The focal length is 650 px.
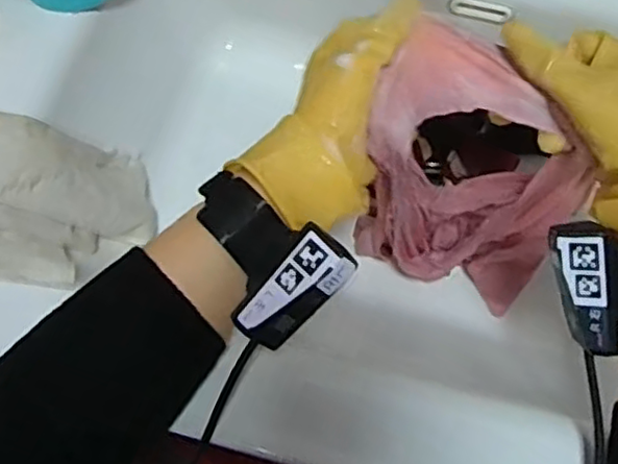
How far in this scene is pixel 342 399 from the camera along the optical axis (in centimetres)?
43.8

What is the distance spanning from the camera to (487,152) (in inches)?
22.95

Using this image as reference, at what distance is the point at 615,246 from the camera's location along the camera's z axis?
0.359 metres

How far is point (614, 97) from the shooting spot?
0.353 metres

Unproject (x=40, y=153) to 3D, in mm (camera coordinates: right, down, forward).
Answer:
(-186, -56, 444)

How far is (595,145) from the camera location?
1.182 feet

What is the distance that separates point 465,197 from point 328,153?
165 mm

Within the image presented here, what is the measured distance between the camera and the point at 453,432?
16.90 inches

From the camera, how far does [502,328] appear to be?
1.795 feet

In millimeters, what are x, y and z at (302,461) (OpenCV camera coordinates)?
(-4, 133, 422)

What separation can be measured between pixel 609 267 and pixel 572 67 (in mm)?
113

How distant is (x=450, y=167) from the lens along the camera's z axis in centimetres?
59.3

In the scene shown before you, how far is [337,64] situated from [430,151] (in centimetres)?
24.5

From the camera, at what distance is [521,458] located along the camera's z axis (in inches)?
16.30

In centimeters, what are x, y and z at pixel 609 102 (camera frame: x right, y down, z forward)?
(16.7, -7.3, 35.4)
